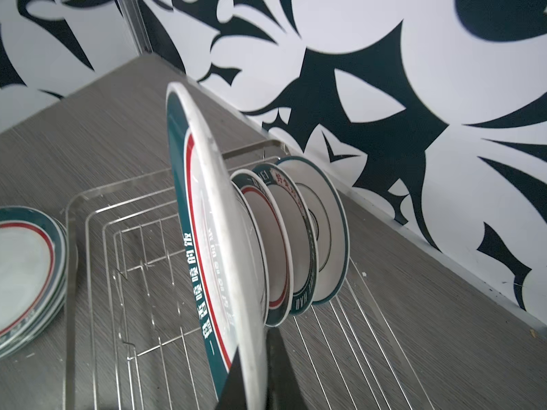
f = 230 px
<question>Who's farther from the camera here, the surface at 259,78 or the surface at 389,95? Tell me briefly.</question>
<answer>That would be the surface at 259,78.</answer>
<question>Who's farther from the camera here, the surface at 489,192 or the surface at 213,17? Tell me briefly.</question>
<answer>That would be the surface at 213,17.</answer>
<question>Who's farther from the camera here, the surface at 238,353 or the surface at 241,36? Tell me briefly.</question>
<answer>That would be the surface at 241,36.</answer>
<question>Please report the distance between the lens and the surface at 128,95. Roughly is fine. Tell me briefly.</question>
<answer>Roughly 522mm from the viewpoint.</answer>
